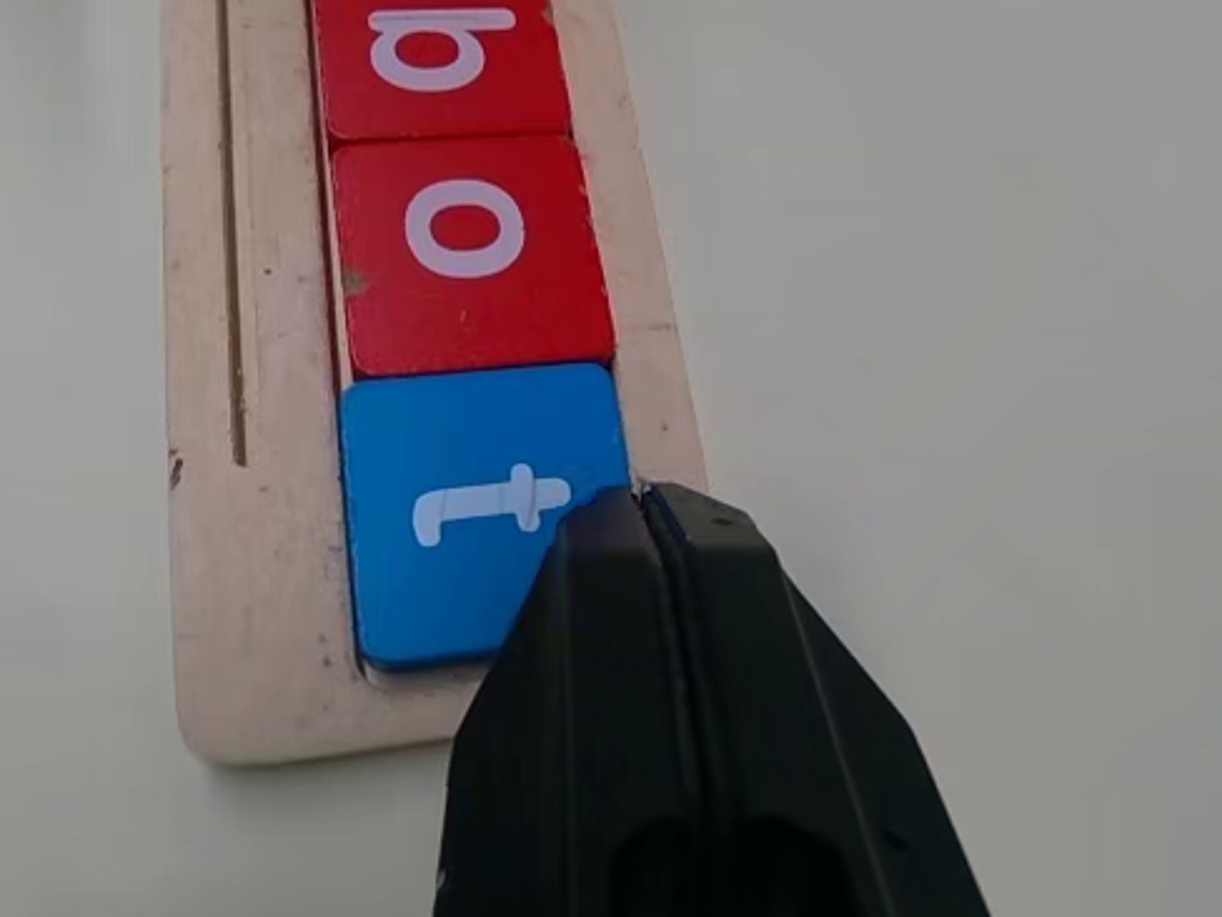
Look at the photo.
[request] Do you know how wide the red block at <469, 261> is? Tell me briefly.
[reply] Just about 29 mm.
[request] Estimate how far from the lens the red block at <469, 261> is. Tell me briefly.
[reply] Close to 110 mm.
